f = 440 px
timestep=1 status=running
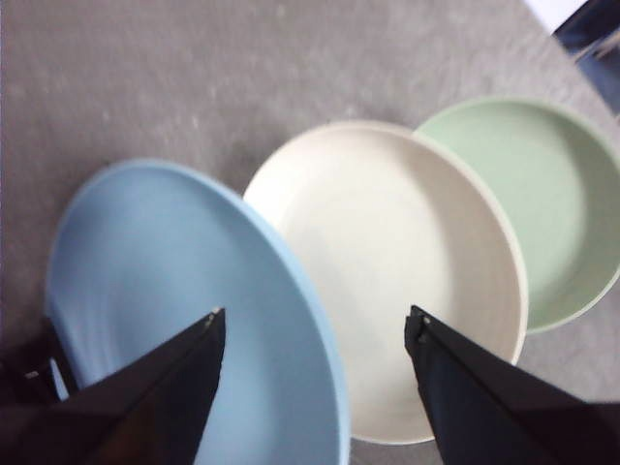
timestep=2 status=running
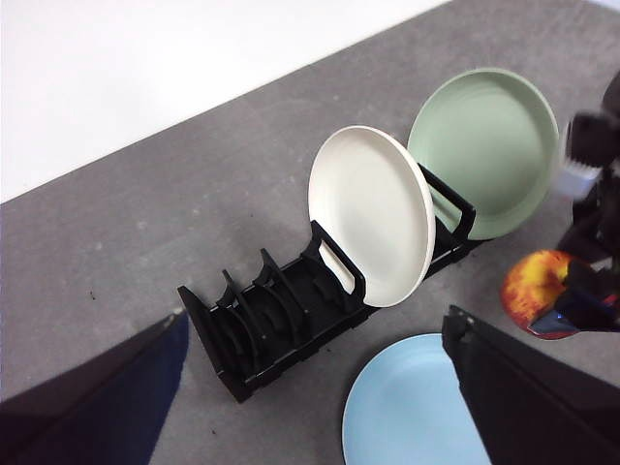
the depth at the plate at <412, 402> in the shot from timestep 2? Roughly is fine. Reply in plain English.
The camera is separated from the plate at <412, 402> in the shot from timestep 2 by 45 centimetres.
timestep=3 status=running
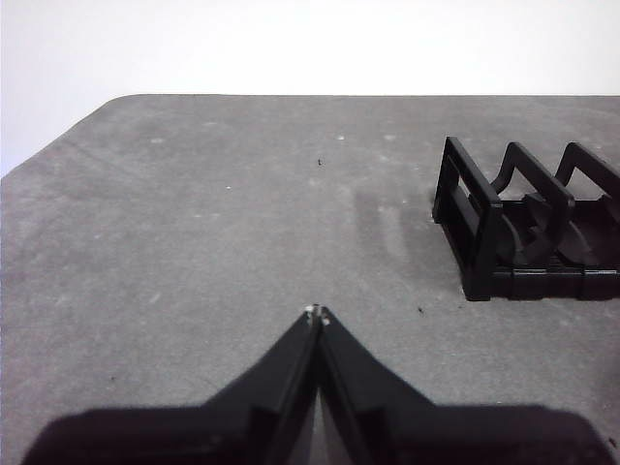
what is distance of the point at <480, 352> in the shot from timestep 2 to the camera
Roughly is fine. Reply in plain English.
From where the picture was taken, the point at <480, 352> in the shot from timestep 2 is about 11 centimetres away.
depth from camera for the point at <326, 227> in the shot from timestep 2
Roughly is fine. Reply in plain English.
The depth of the point at <326, 227> in the shot from timestep 2 is 55 centimetres.
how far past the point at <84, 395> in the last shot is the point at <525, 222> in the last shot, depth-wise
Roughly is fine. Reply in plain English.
Measured from the camera, the point at <525, 222> in the last shot sits behind the point at <84, 395> in the last shot by 14 centimetres.
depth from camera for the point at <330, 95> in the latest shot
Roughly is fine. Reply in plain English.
The point at <330, 95> in the latest shot sits 74 centimetres from the camera.
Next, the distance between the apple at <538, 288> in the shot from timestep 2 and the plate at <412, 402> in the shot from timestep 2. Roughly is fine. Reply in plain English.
The segment joining the apple at <538, 288> in the shot from timestep 2 and the plate at <412, 402> in the shot from timestep 2 has a length of 18 centimetres.
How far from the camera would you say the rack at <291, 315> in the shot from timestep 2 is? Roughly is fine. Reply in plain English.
From the look of it, the rack at <291, 315> in the shot from timestep 2 is 51 centimetres from the camera.
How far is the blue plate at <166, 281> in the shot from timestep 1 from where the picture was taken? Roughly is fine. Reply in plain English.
Relative to the camera, the blue plate at <166, 281> in the shot from timestep 1 sits at a depth of 23 centimetres.
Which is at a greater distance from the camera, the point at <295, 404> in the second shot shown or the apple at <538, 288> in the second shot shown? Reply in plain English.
Depth comparison of the point at <295, 404> in the second shot shown and the apple at <538, 288> in the second shot shown: the farther is the point at <295, 404> in the second shot shown.
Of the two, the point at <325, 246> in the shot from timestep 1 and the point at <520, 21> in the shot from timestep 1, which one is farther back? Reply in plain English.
Checking the point at <325, 246> in the shot from timestep 1 against the point at <520, 21> in the shot from timestep 1, the farther from the camera turns out to be the point at <520, 21> in the shot from timestep 1.
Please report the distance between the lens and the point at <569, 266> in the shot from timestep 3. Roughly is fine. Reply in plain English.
The estimated depth of the point at <569, 266> in the shot from timestep 3 from the camera is 32 centimetres.
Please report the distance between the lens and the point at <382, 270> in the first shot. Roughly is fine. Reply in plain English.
The distance from the camera to the point at <382, 270> in the first shot is 29 centimetres.
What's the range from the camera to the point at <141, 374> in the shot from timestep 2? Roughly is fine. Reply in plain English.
The point at <141, 374> in the shot from timestep 2 has a depth from the camera of 10 centimetres.
